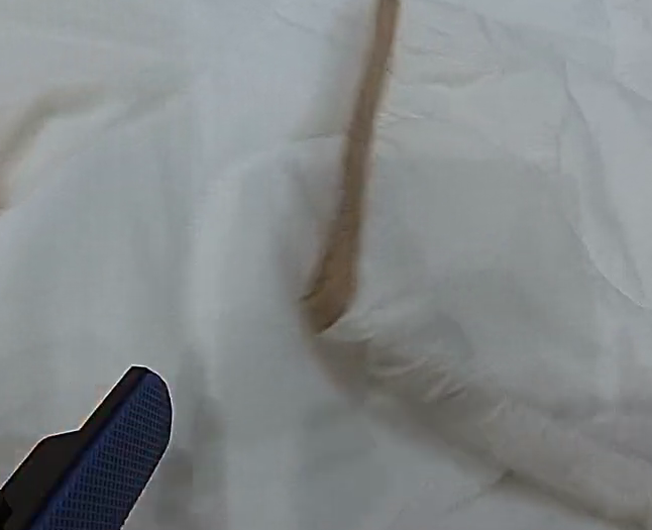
Operator: Find the distance between the point at (210, 86) and the camera. No need to be exact. Say it as you would aloud.
Robot: seven inches
Operator: Find the distance between the point at (492, 414) and the camera. No need to be exact. Say it as you would aloud.
Robot: six inches
Operator: Find the distance between the point at (459, 528) and the camera. No need to be exact. Say it as you would aloud.
Robot: six inches
Operator: Find the distance between the point at (73, 145) and the camera. No need to be exact. Say it as you would aloud.
Robot: six inches
Operator: Find the distance between the point at (199, 374) and the camera. No need to be exact. Say it as you would aloud.
Robot: six inches
Operator: Find the distance between the point at (121, 409) and the camera. No need to be exact. Say it as you would aloud.
Robot: four inches
Operator: Please tell me the depth of the point at (84, 343) as seen from the camera. No need to be exact. Say it as you would aloud.
Robot: six inches
